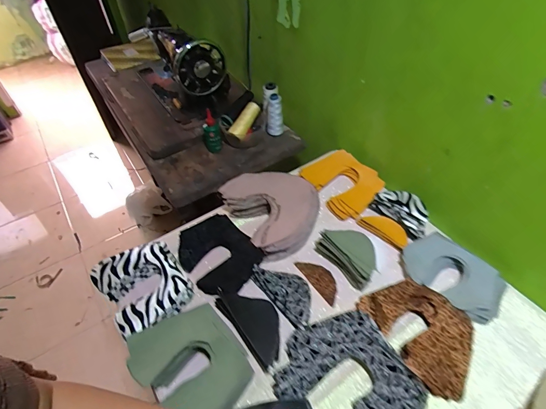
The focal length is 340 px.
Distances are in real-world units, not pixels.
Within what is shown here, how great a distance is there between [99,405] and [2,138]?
2.436m

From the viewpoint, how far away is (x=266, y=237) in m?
0.660

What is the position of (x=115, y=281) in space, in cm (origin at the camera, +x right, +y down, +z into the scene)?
(-28.0, 13.7, 60.9)

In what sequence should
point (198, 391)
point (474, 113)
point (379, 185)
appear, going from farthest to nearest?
point (379, 185) → point (474, 113) → point (198, 391)

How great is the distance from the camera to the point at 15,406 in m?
0.288

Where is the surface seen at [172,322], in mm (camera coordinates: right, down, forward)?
(-164, 191, 553)

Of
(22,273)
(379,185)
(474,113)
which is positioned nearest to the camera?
(474,113)

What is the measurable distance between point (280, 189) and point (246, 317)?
28.0cm

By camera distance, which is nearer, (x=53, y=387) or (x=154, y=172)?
(x=53, y=387)

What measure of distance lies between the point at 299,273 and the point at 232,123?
43.4cm

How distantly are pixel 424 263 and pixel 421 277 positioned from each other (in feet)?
0.095

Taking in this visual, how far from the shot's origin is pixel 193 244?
0.660 meters

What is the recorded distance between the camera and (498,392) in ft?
1.659

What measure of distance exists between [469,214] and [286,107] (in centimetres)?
62.5

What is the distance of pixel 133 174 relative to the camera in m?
2.014

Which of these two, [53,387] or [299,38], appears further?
[299,38]

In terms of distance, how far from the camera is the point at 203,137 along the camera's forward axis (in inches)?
35.63

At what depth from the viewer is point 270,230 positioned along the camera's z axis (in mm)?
667

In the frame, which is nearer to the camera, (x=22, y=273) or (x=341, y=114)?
(x=341, y=114)

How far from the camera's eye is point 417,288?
587 millimetres

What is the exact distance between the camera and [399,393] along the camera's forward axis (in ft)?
1.586

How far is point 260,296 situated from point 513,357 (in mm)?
415

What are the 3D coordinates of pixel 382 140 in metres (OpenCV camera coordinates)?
(0.236, -0.137, 0.734)
